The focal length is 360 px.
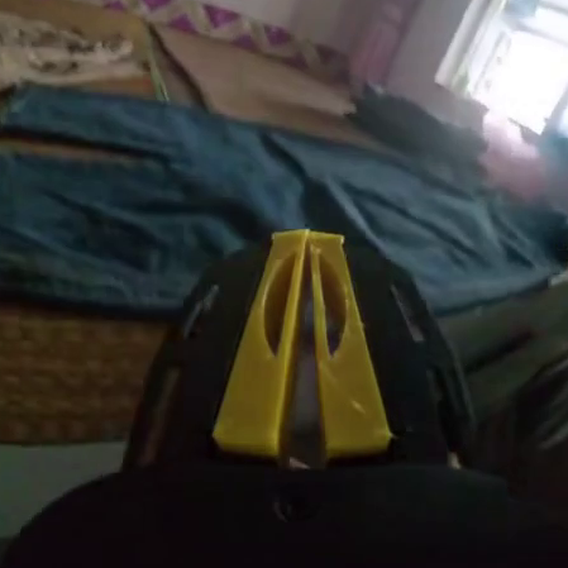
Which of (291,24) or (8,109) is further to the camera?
(291,24)

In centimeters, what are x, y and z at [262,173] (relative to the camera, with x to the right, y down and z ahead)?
(-3.4, -16.3, 52.1)

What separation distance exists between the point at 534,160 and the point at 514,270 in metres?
1.026

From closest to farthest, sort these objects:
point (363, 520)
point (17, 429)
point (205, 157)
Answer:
point (363, 520)
point (17, 429)
point (205, 157)

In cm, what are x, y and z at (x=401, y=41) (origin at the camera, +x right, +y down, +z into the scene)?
(75.2, -155.8, 190.0)

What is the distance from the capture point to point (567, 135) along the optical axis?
1.389 metres

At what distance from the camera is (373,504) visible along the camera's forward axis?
5.2 centimetres

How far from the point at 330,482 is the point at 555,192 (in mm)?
1956

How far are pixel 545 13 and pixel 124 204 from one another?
2401mm

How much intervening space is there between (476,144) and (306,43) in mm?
1623

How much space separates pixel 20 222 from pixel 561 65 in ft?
7.641

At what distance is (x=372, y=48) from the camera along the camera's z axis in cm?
193.0

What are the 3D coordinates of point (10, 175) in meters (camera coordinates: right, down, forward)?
(-0.279, -0.098, 0.293)

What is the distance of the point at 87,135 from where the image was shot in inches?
15.79

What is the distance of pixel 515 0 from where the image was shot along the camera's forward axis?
142.6 centimetres

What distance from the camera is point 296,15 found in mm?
1871

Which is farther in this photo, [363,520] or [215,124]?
[215,124]

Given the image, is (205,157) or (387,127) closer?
(205,157)

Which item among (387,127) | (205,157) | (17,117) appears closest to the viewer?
(17,117)

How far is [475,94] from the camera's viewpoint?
177.1 centimetres

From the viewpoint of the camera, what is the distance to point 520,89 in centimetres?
155.5

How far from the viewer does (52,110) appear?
0.399 m

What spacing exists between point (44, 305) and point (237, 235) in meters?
0.214
